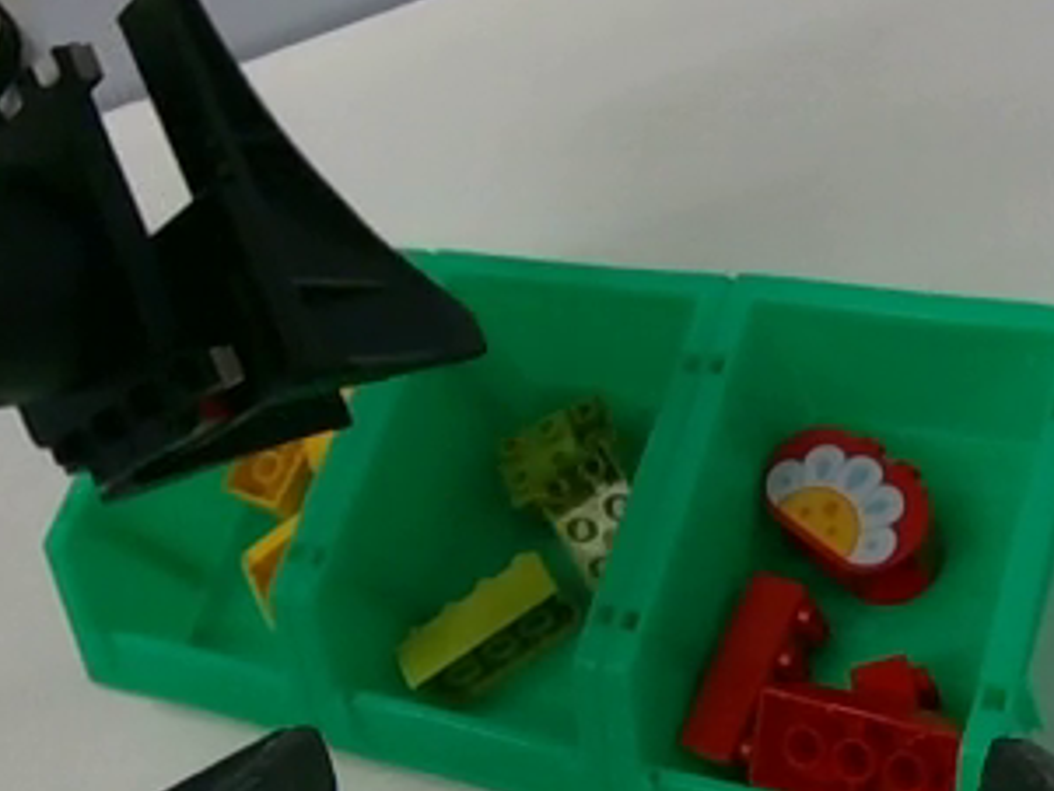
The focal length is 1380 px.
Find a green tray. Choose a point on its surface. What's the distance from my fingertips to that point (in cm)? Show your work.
Where the fingertips would meet: pixel (649, 770), depth ≈ 14.9 cm
Green tray: pixel (712, 369), depth ≈ 43.9 cm
Ahead = object depth − fingertip depth = 43.9 − 14.9 = 29.0 cm
Right of the fingertips ≈ 1.0 cm
Down from the fingertips ≈ -9.2 cm
Total distance = √(ahead² + right² + down²) = √(29.0² + 1.0² + (-9.2)²) = 30.4 cm
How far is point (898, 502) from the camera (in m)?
0.446
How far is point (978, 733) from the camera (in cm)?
36.6
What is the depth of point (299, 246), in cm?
33.8
